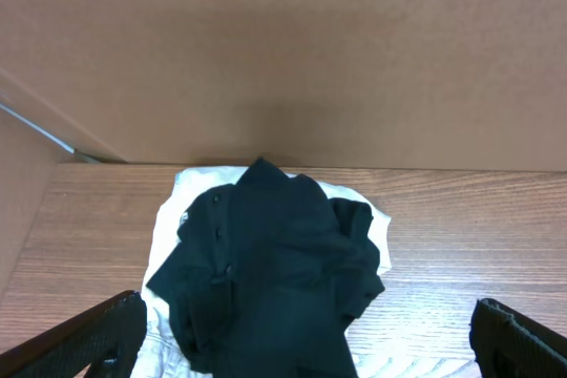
> Left or right: where is the black garment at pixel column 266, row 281 relative to the jaws? Return JSON.
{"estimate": "left"}
> In the approach direction, what's the distance between the fingertips and the black garment in mm? Return JSON.
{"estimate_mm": 173}
> Please say if the cloth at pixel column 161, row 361 is on the left or right of the tool. Return JSON.
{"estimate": "left"}
> How far forward must the end effector still travel before its fingertips draw even with the cloth in mm? Return JSON.
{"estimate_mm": 150}
> Does the hand have to go higher or lower in its camera image to point at the cloth? Return JSON.
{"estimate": "down"}
